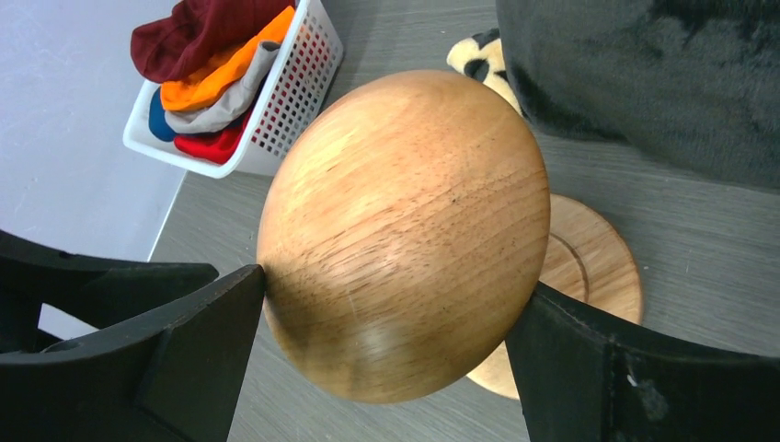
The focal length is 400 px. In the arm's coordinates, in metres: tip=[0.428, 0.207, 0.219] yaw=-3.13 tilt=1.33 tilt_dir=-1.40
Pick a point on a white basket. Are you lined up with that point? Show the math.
White basket: pixel (310, 57)
Spot straight below the gripper: (377, 274)
Offset right in the picture ≈ -0.182 m
Offset up in the picture ≈ 0.328 m
Picture right, in the arm's axes = (cos(yaw), sin(yaw)) = (cos(-3.13), sin(-3.13)) = (-1.000, -0.012)
Picture up, in the arm's axes = (-sin(yaw), cos(yaw)) = (0.012, -1.000)
Move = offset right * picture right + offset up * picture up = -0.182 * (-1.000, -0.012) + 0.328 * (0.012, -1.000) = (0.186, -0.326) m
Target = tip + move = (0.428, 0.207) + (0.186, -0.326) = (0.614, -0.119) m
Distance to move = sqrt(0.186^2 + (-0.326)^2) = 0.375 m
Lined up (within 0.02 m)? 0.375 >= 0.02, so no
